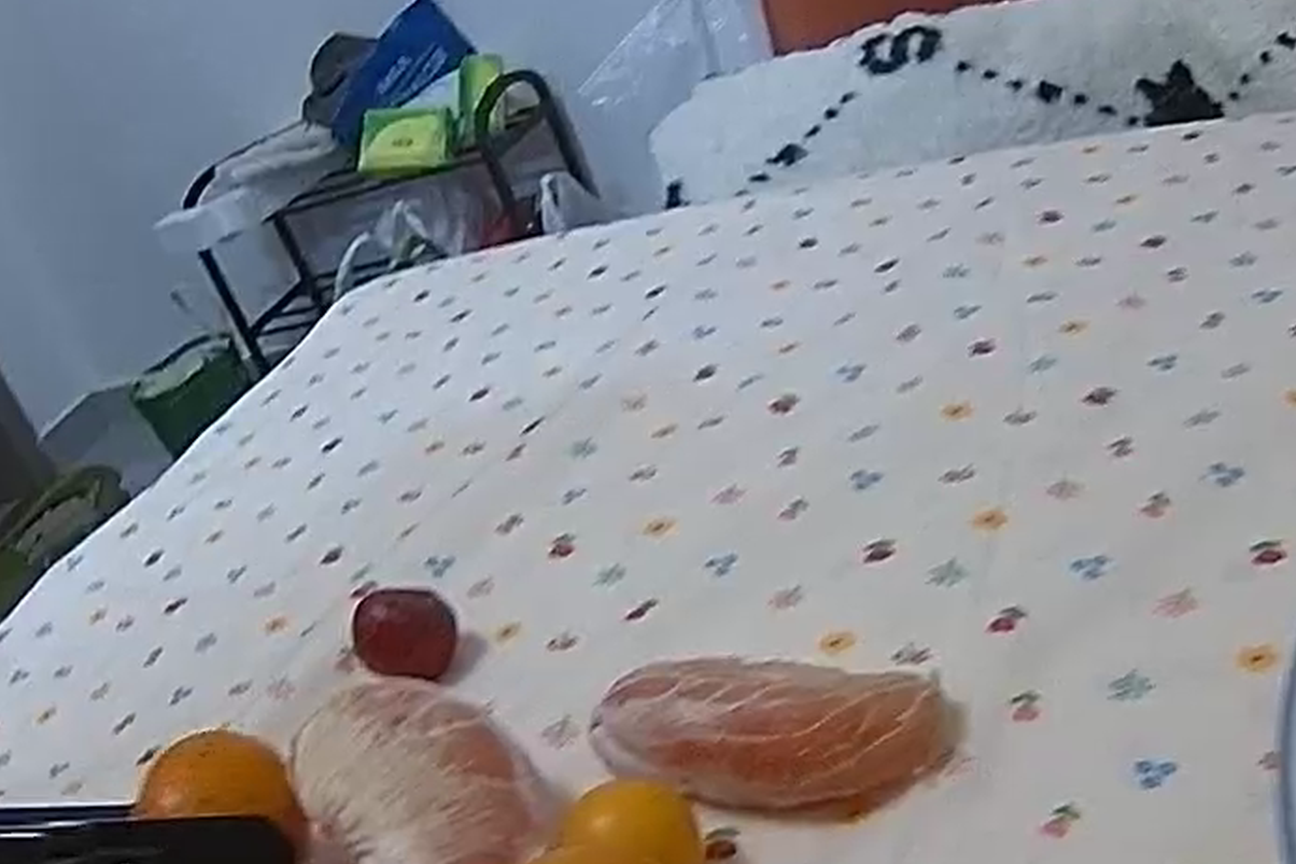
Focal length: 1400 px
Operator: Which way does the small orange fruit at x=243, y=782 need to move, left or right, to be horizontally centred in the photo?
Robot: Right
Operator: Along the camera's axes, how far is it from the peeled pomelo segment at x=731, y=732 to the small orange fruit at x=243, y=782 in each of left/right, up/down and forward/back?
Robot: Left: 8.8 cm, then down: 0.9 cm, then back: 1.6 cm
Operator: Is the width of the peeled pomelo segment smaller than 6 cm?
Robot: Yep
